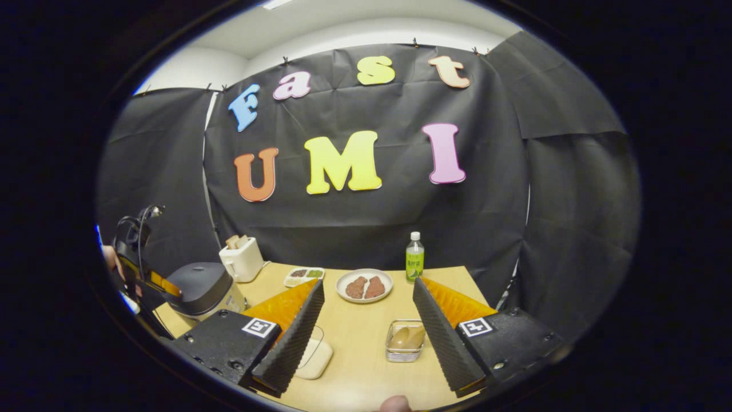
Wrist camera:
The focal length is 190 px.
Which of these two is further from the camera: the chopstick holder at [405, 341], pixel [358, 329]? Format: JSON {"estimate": "pixel [358, 329]"}
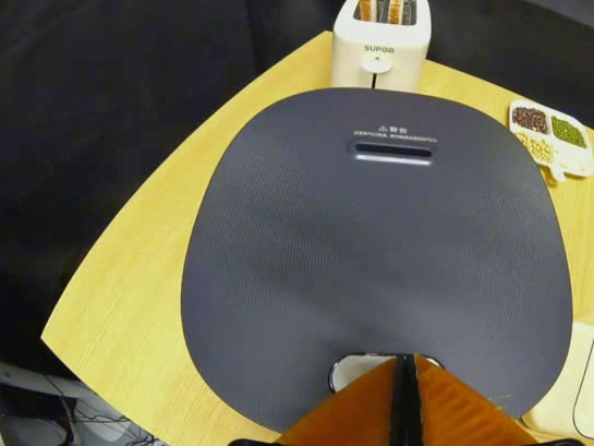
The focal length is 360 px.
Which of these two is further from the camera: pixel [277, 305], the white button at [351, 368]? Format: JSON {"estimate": "pixel [277, 305]"}
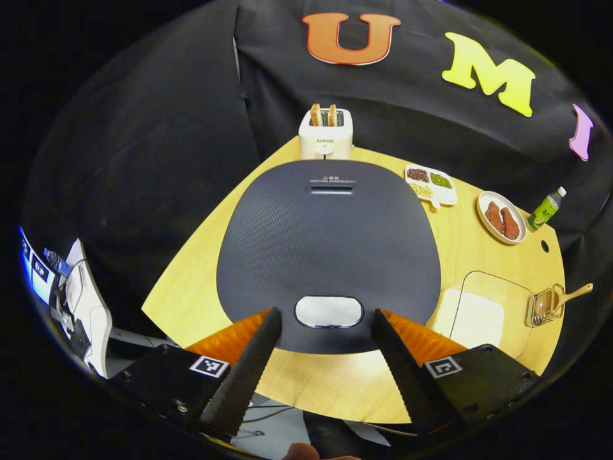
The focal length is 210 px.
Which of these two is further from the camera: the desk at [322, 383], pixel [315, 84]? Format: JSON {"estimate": "pixel [315, 84]"}
